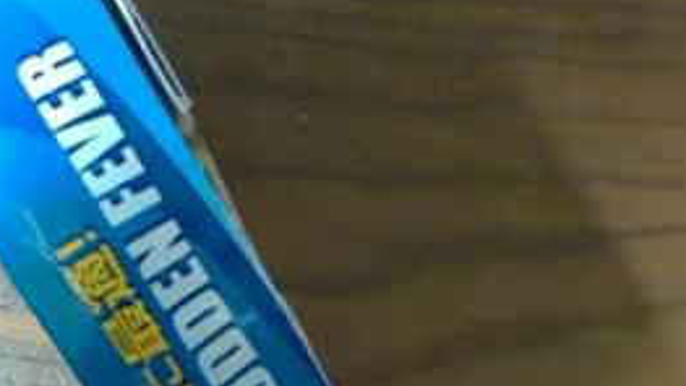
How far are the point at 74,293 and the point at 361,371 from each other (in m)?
0.12

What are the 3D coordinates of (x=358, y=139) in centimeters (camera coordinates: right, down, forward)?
(0.3, -1.2, 19.1)

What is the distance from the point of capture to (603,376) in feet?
0.66

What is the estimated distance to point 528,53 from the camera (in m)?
0.20

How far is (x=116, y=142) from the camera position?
81 mm

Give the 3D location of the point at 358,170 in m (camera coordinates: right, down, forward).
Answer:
(0.003, -0.005, 0.191)

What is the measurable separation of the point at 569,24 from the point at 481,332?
7.4cm

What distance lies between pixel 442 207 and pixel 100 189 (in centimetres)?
12.3

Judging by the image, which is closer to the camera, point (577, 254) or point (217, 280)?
point (217, 280)

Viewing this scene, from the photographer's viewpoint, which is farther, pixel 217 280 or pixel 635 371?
pixel 635 371

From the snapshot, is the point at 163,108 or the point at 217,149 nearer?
the point at 163,108

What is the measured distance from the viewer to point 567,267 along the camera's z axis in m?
0.20

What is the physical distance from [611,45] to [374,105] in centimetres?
5.8

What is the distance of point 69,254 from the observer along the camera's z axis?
0.08 m

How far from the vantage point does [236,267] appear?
3.31 inches

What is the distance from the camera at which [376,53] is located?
0.19 meters

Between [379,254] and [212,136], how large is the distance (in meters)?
0.05

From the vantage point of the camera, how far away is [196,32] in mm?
185

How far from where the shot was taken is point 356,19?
0.19 metres

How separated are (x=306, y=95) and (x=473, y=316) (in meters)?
0.06

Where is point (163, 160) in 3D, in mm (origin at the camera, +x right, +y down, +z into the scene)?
(-18, -3, 83)
